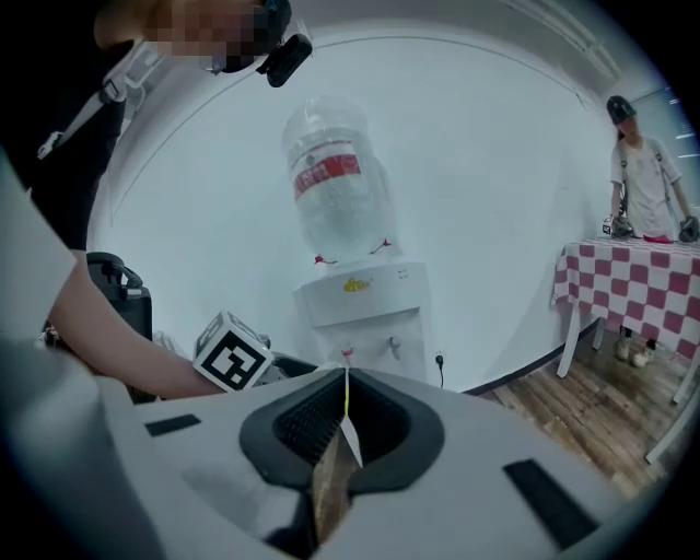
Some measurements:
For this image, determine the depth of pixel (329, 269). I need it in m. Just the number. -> 0.389
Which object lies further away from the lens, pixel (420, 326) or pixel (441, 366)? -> pixel (441, 366)
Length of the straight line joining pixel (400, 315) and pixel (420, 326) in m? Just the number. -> 0.055
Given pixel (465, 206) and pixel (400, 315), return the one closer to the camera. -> pixel (400, 315)
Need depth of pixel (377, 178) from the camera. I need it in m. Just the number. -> 0.367
